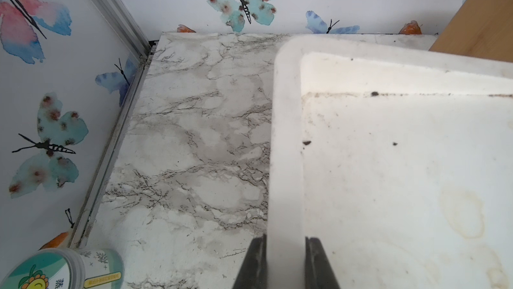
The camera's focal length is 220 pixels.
Input: Determine the lateral and vertical displacement of the end effector required to align it with the small jar at 54,282 in the gripper's frame. Answer in centimetres. Tell me briefly.
Output: Translate 24.6 centimeters to the left and 16.1 centimeters down.
